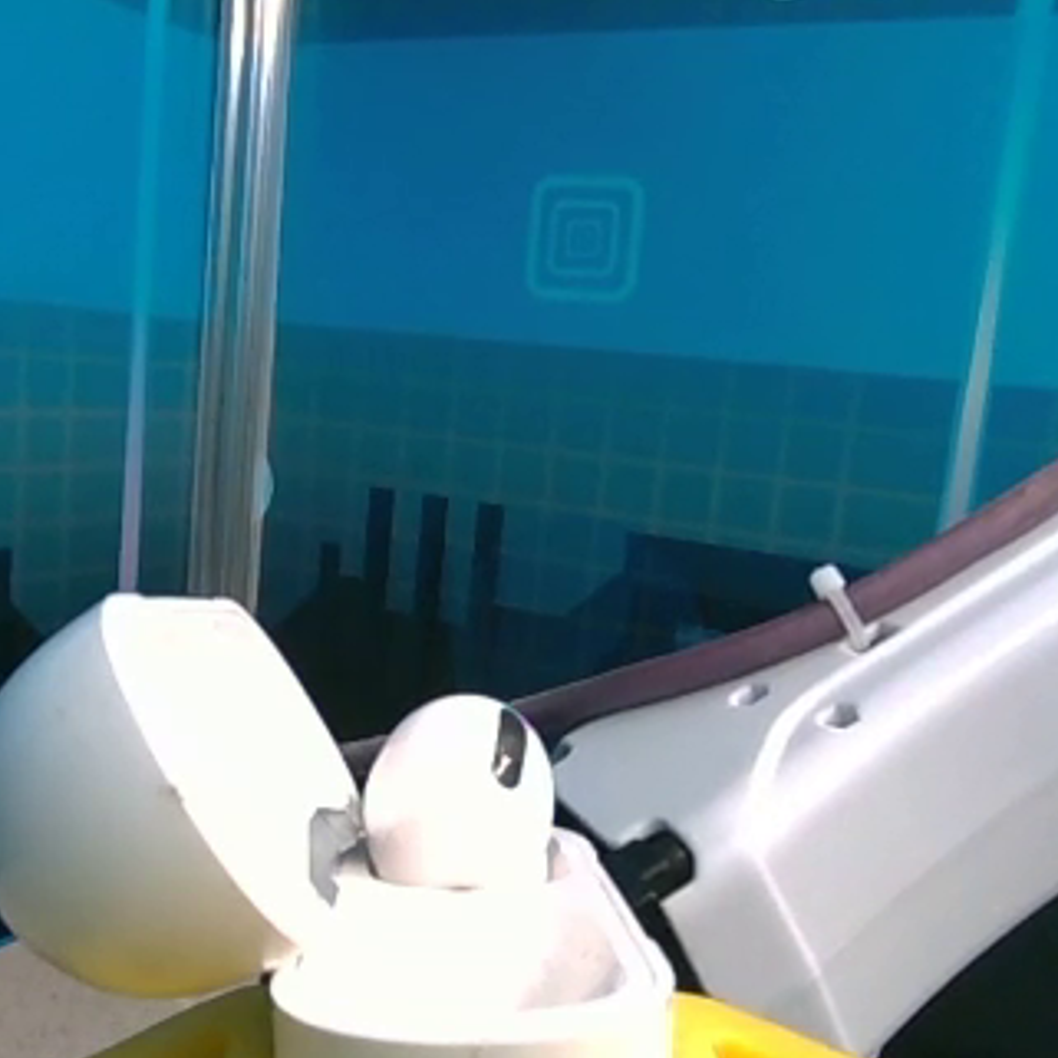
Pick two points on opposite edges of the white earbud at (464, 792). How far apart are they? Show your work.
Physical size ≈ 1.2 cm
Edges: (364, 792), (552, 792)
Size in pixels = 552 - 364 = 188 px
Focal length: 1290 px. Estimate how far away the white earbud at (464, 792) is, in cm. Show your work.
Distance = focal length × physical size / size in pixels = 1290 × 1.2 / 188 = 8.2 cm
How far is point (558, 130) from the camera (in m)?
0.796
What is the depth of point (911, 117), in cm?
69.5
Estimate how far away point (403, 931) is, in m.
0.071
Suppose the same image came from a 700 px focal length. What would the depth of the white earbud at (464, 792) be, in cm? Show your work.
Distance = focal length × physical size / size in pixels = 700 × 1.2 / 188 = 4.5 cm
